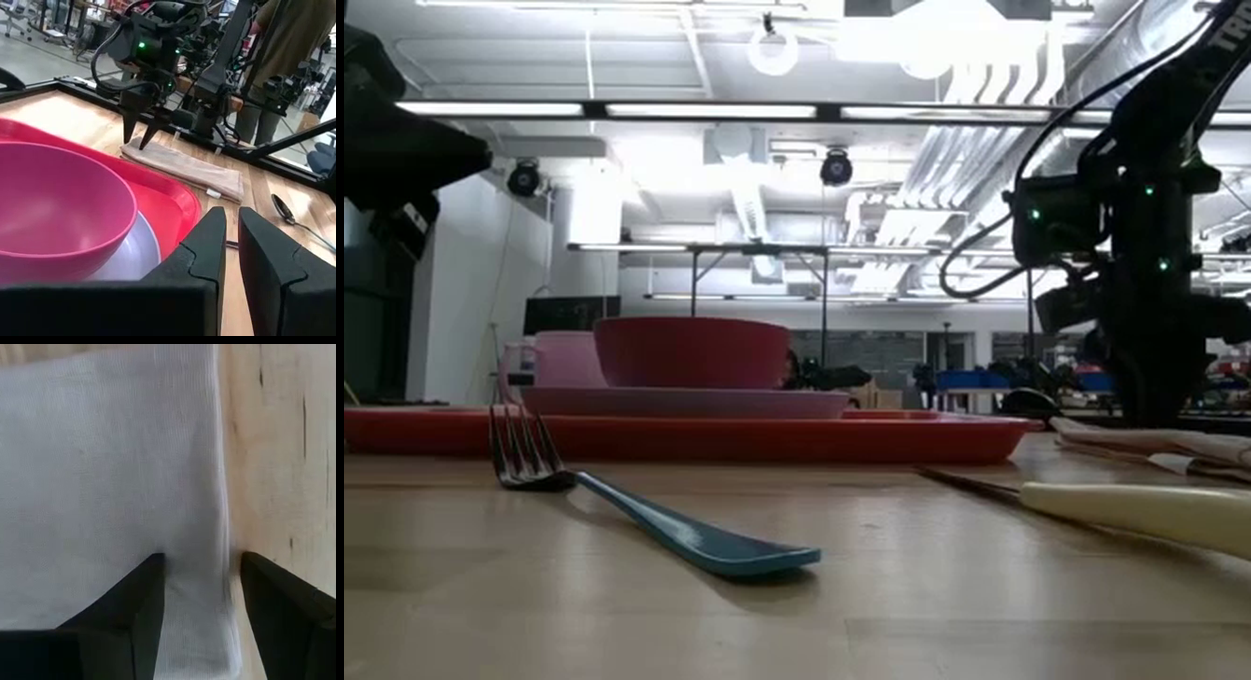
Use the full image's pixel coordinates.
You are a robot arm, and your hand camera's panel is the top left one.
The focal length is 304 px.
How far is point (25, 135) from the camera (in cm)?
45.9
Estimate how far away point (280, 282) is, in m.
0.064
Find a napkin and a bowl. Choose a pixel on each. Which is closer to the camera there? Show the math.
Napkin: at (188, 166), depth ≈ 59.1 cm
Bowl: at (19, 210), depth ≈ 28.5 cm
Compare the depths: 28.5 < 59.1
Closer: bowl
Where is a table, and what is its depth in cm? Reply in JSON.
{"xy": [258, 194], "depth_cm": 62.9}
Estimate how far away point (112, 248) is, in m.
0.221
